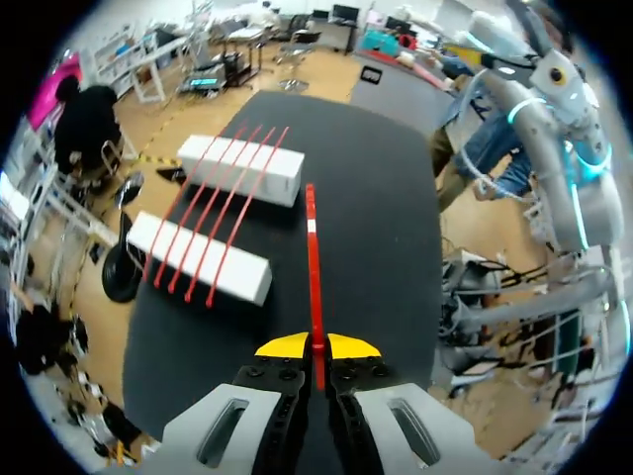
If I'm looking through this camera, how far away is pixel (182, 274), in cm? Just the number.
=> 36.2
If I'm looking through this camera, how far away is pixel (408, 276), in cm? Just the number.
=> 44.7
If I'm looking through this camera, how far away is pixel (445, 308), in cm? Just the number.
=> 104.3
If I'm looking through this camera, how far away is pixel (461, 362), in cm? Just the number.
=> 79.1
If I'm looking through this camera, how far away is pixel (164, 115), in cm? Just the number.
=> 157.5
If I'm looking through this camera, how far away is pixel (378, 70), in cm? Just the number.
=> 115.7
